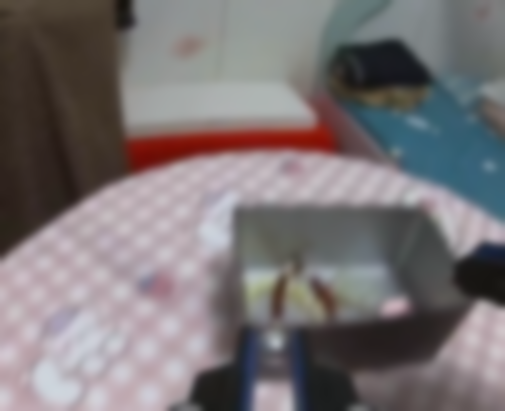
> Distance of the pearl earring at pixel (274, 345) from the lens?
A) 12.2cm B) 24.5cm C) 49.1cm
A)
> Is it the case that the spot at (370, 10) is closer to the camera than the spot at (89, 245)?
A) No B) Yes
A)
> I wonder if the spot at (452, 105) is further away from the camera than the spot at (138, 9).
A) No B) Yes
B)
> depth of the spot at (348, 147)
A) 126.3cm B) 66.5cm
A)
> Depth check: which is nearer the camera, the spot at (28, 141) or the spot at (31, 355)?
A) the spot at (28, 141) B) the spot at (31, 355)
B)
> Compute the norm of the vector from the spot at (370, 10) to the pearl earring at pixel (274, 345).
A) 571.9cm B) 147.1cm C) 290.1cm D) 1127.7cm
B)
